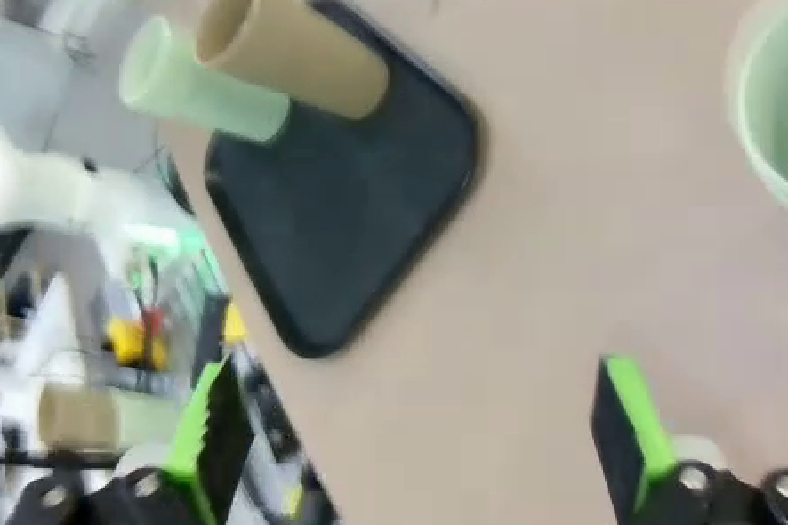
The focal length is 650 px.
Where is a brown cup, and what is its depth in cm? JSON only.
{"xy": [258, 34], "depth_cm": 45.7}
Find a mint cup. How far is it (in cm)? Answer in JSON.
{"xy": [164, 84], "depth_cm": 54.8}
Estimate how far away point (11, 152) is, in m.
0.790
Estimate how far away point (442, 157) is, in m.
0.503
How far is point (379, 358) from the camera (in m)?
0.497
